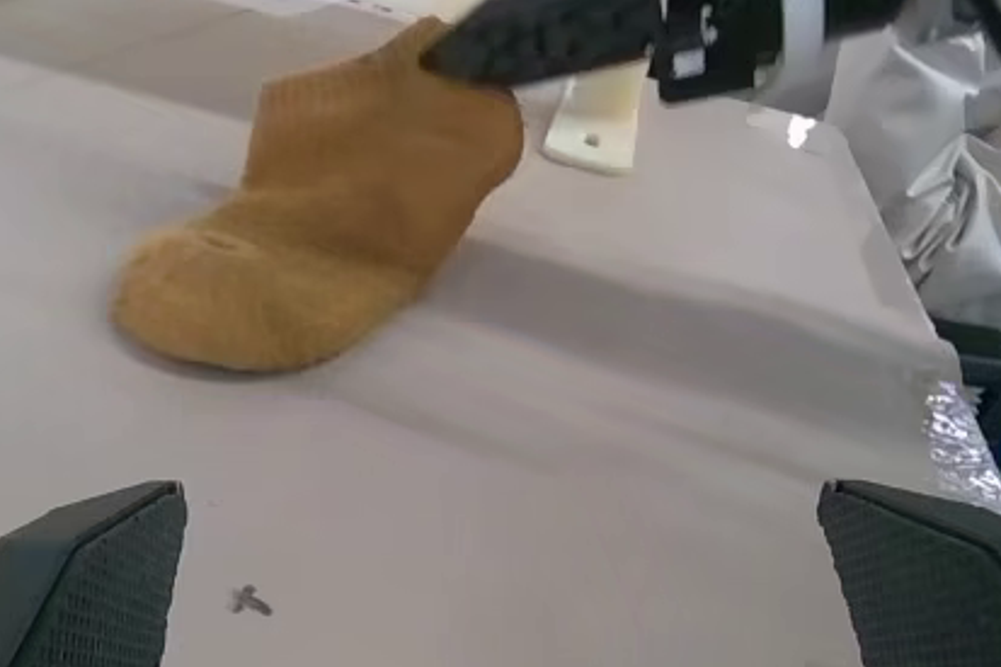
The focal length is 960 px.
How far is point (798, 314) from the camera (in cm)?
34.9
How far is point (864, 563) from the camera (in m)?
0.095
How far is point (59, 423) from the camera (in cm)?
21.6
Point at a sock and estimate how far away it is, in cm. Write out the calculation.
Location: (376, 161)
Endpoints: (251, 152), (422, 287)
Span in pixels = √((422 - 251)² + (287 - 152)²) = 218 px
Actual span ≈ 6.8 cm
Distance = focal length × actual span / span in pixels = 960 × 6.8 / 218 = 29.9 cm
